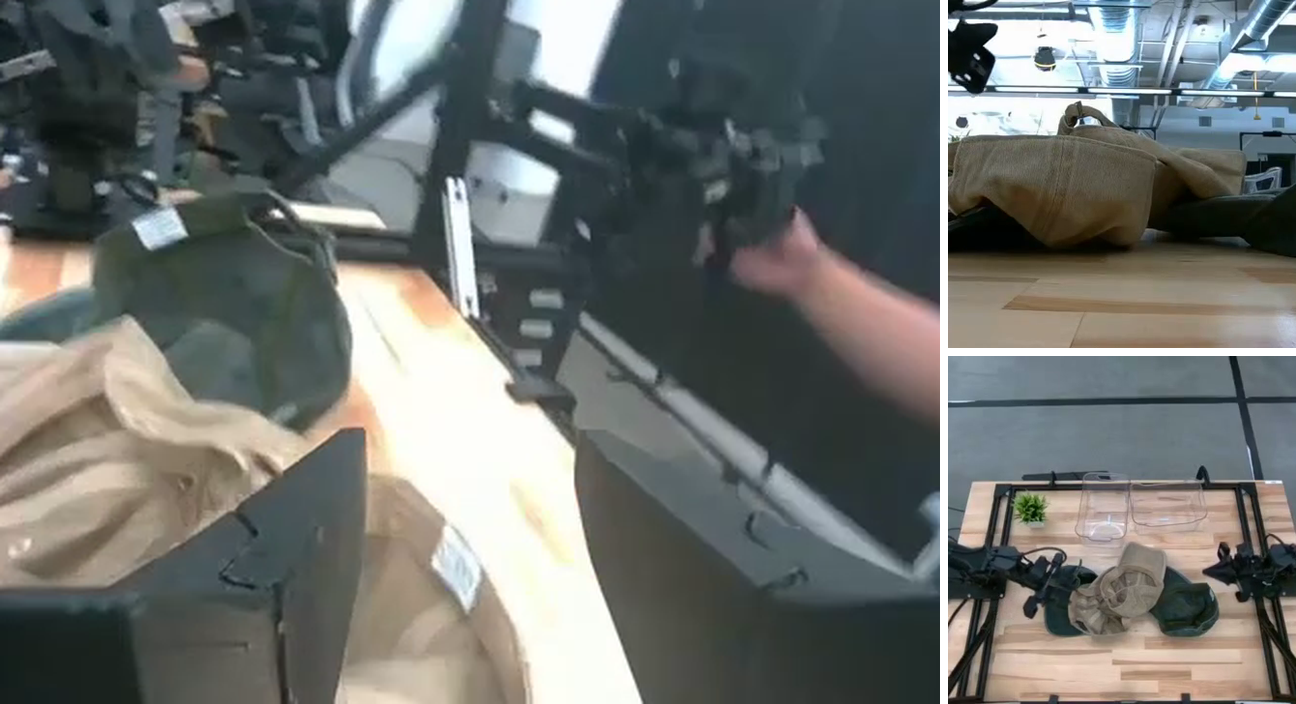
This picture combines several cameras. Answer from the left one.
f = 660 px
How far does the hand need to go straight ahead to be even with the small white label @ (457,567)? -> 5.4 inches
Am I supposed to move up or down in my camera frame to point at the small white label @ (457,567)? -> Down
